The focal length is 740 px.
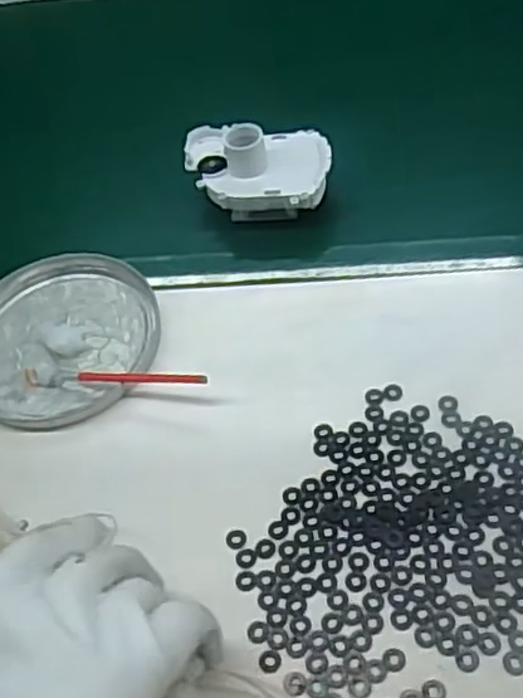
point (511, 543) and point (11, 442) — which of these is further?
point (11, 442)

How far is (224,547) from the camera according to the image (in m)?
0.379

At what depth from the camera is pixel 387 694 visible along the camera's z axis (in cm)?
32.3

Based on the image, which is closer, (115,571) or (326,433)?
(115,571)

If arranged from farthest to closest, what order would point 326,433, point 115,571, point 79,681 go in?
point 326,433
point 115,571
point 79,681

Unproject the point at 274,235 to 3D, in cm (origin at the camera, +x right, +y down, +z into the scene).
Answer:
(1.0, -8.4, 55.9)

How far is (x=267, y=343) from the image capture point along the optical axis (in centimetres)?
45.3

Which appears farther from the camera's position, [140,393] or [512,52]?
[512,52]

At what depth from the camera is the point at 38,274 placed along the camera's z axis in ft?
1.700

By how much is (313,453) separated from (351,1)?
0.760 meters

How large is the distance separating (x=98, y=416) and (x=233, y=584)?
0.136 meters

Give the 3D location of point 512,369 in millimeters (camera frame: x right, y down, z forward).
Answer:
(143, 12, 418)

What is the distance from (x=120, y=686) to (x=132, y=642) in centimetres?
1.7

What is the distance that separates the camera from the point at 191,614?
0.308 metres

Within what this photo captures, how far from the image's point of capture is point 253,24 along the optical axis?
0.984 meters

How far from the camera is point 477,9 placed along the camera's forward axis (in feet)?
3.104

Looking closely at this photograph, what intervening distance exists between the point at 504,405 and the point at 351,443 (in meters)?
0.088

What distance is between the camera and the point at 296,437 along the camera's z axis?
1.354 ft

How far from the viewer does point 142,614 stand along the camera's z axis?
29.2cm

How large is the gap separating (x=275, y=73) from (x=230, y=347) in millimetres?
671

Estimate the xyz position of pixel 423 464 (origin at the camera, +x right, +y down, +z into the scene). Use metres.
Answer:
(0.087, 0.062, 0.391)

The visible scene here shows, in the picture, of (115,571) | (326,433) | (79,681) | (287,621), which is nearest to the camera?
(79,681)

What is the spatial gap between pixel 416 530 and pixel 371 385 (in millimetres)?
93
